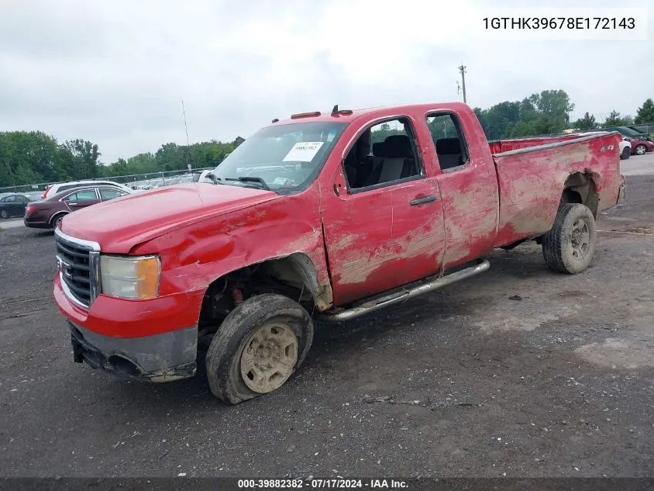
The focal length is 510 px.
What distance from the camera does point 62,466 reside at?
3.13m

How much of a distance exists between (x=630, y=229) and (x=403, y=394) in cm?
658

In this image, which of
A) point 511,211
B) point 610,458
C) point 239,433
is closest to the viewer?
point 610,458

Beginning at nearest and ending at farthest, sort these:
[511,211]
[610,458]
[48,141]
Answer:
[610,458] → [511,211] → [48,141]

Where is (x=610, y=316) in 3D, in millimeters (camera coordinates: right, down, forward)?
(2653, 658, 4779)

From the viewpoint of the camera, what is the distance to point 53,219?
49.8 ft

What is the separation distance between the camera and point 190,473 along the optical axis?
2968mm

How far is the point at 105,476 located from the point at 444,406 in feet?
7.07

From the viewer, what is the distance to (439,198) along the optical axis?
4501mm

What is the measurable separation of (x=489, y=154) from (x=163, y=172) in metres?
24.6

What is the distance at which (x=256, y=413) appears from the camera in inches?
140

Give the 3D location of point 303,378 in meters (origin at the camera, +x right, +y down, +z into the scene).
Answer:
(-0.19, 1.05, 4.05)

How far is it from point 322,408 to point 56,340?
10.9ft

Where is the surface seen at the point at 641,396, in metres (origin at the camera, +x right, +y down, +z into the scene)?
(2.07, 0.99, 3.35)

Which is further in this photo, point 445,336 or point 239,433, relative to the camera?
point 445,336

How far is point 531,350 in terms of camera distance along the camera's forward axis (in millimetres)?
4177

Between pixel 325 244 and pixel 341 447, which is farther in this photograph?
pixel 325 244

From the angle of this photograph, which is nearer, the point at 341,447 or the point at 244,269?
the point at 341,447

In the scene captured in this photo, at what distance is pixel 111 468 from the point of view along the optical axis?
308 cm

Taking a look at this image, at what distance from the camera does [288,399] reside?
147 inches

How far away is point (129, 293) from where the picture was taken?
316cm

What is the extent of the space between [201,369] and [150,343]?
1.23 meters

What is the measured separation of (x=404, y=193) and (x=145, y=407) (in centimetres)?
263
